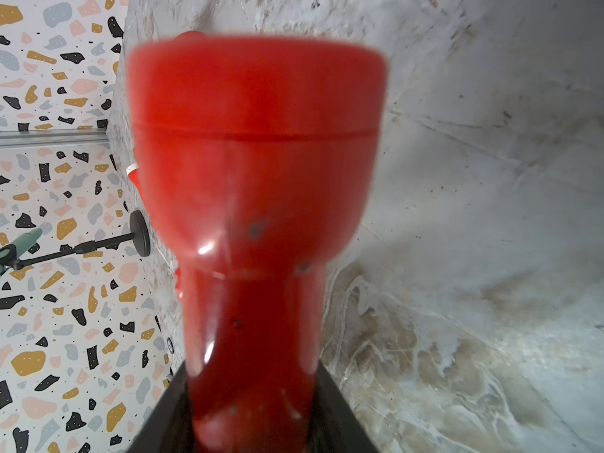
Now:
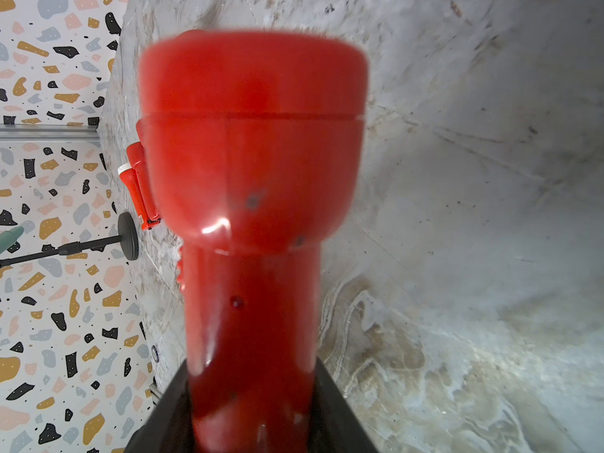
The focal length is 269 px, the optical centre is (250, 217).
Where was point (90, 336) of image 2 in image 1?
[108, 330]
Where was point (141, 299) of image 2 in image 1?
[155, 293]
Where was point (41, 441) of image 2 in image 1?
[68, 429]
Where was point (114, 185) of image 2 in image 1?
[125, 184]
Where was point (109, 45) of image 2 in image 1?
[113, 49]
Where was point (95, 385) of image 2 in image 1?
[115, 376]
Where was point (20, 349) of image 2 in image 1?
[45, 343]
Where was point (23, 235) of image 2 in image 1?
[42, 236]
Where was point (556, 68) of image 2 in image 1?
[527, 53]
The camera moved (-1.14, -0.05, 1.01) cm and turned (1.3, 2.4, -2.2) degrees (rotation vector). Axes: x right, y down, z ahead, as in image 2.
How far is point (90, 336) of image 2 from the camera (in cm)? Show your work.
Same point in image 1: (108, 330)
Lens distortion: small, but non-square pixels can throw off triangulation
Estimated depth ≈ 73.1 cm
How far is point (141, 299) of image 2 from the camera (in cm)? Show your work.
Same point in image 1: (155, 293)
Lens distortion: small
Without the rotation = (155, 293) rotated by (-1.3, -2.4, 2.2) degrees = (138, 297)
Parallax in x = 138 - 141 = -3 px, too small to triangulate
Estimated depth ≈ 70.5 cm
